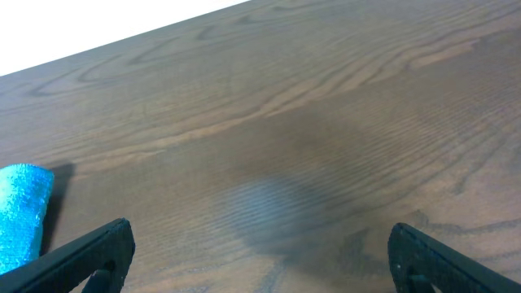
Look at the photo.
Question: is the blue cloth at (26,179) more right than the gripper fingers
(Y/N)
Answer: N

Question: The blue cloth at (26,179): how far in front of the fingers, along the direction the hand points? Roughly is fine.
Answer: About 0.18 metres.

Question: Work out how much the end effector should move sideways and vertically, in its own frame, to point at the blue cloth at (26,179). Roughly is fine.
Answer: 0.27 metres to the left, 0.09 metres down.

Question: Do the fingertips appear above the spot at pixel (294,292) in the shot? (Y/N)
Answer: Y.

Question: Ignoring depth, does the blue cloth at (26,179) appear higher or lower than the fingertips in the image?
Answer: Higher.

